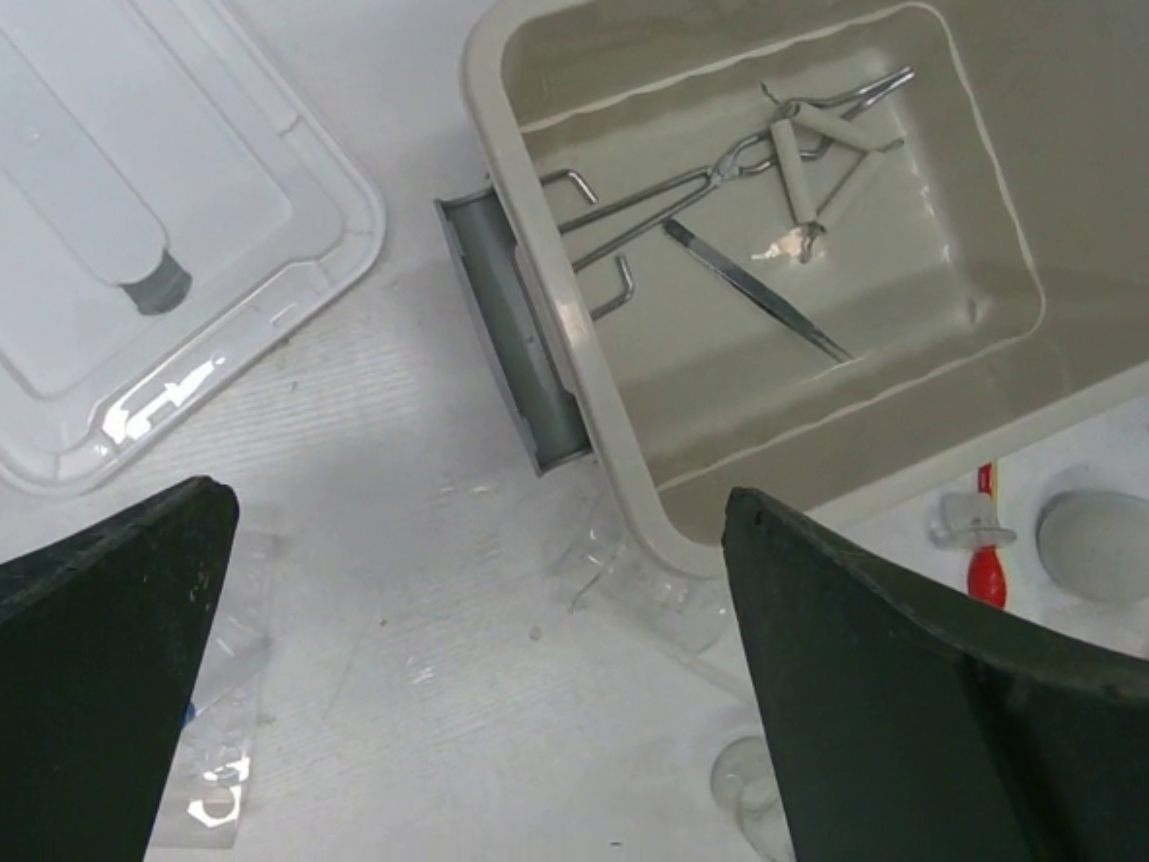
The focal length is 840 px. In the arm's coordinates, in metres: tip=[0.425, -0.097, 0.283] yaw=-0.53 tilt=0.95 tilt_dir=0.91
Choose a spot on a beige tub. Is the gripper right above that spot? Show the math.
Beige tub: at (1043, 269)
Spot straight below the gripper: (400, 470)
Offset right in the image ≈ 0.319 m
Offset up in the image ≈ 0.104 m
Image right, in the arm's axes = (cos(yaw), sin(yaw)) = (cos(-0.53), sin(-0.53)) = (0.863, -0.506)
Image up, in the arm's axes = (-sin(yaw), cos(yaw)) = (0.506, 0.863)
Move = offset right × image right + offset up × image up = 0.319 × (0.863, -0.506) + 0.104 × (0.506, 0.863) = (0.328, -0.072) m
New position = tip + move = (0.425, -0.097) + (0.328, -0.072) = (0.753, -0.169) m
Distance to move = √(0.328² + (-0.072)²) = 0.336 m
Lined up (within 0.02 m)? 0.336 ≥ 0.02, so no
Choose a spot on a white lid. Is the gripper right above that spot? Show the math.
White lid: at (18, 137)
Spot straight below the gripper: (400, 470)
Offset right in the image ≈ -0.181 m
Offset up in the image ≈ 0.154 m
Image right, in the arm's axes = (cos(yaw), sin(yaw)) = (cos(-0.53), sin(-0.53)) = (0.863, -0.506)
Image up, in the arm's axes = (-sin(yaw), cos(yaw)) = (0.506, 0.863)
Move = offset right × image right + offset up × image up = -0.181 × (0.863, -0.506) + 0.154 × (0.506, 0.863) = (-0.078, 0.224) m
New position = tip + move = (0.425, -0.097) + (-0.078, 0.224) = (0.347, 0.127) m
Distance to move = √((-0.078)² + 0.224²) = 0.237 m
Lined up (within 0.02 m)? 0.237 ≥ 0.02, so no
